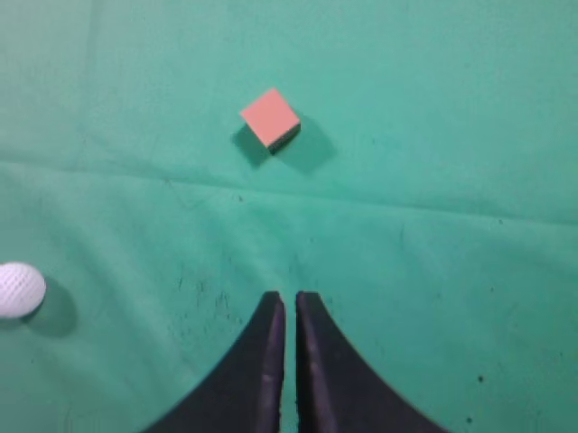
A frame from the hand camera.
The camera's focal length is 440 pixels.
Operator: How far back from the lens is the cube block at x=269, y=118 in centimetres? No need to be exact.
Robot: 31 centimeters
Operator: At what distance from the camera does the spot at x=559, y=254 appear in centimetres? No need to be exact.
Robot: 31 centimeters
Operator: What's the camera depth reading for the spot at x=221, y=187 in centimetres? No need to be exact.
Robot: 33 centimeters
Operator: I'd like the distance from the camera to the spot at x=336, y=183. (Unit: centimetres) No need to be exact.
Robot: 33 centimeters
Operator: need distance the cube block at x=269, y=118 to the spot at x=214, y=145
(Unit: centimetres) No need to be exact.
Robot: 6 centimeters
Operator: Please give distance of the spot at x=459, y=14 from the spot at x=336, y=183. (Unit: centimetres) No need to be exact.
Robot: 16 centimeters
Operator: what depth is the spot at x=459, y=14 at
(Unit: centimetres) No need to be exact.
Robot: 34 centimeters
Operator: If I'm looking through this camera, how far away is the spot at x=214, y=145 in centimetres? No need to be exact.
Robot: 34 centimeters
